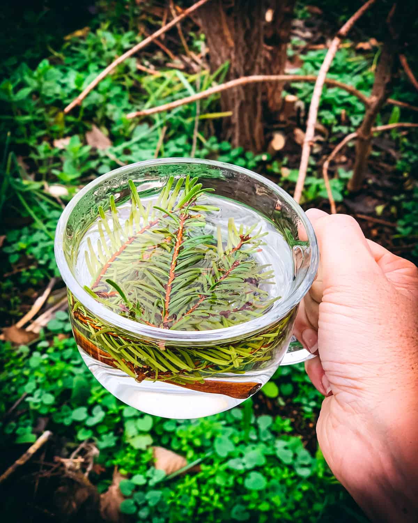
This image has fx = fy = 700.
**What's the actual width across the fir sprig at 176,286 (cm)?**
About 8.1 cm across.

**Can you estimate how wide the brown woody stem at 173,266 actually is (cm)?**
I'd say 0.2 cm.

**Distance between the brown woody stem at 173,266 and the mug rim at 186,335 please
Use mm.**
Estimated: 40 mm.

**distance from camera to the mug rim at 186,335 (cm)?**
Roughly 24.8 cm.

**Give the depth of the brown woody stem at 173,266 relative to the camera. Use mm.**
The brown woody stem at 173,266 sits about 279 mm away.

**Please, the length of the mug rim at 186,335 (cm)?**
close to 9.6 cm

